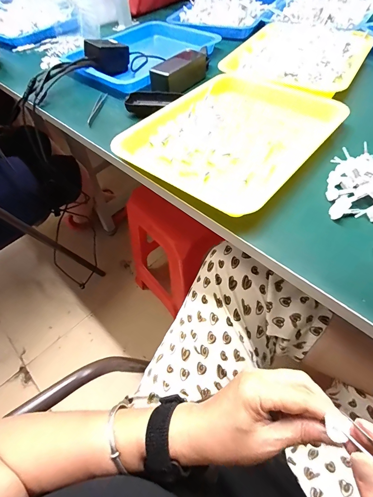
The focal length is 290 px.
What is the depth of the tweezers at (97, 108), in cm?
57.2
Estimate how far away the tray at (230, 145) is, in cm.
47.2
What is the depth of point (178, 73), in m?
0.576
